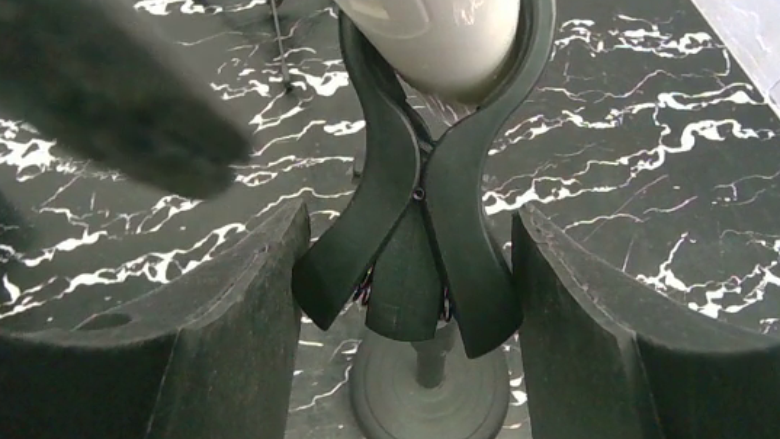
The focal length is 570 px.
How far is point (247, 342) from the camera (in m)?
0.090
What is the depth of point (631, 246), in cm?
46.6
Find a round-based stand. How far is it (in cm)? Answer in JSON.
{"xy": [427, 406], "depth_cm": 38.9}
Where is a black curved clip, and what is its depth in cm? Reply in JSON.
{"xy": [411, 228], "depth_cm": 12.6}
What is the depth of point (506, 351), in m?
0.414
